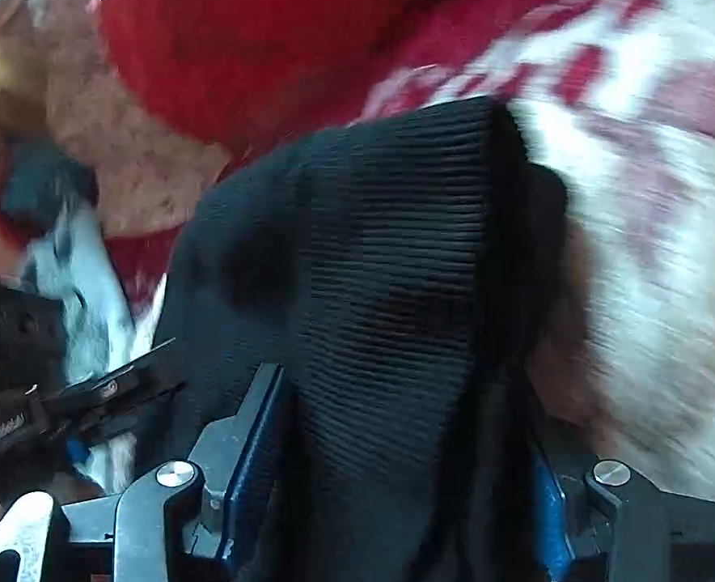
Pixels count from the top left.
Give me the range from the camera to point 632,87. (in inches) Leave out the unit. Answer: 4.8
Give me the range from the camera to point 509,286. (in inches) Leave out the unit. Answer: 4.2
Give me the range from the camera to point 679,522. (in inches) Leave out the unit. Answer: 2.6
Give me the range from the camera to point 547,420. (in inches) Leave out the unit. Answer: 3.8
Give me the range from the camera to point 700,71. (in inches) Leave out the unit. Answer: 4.0
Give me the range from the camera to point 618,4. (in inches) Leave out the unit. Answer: 5.4
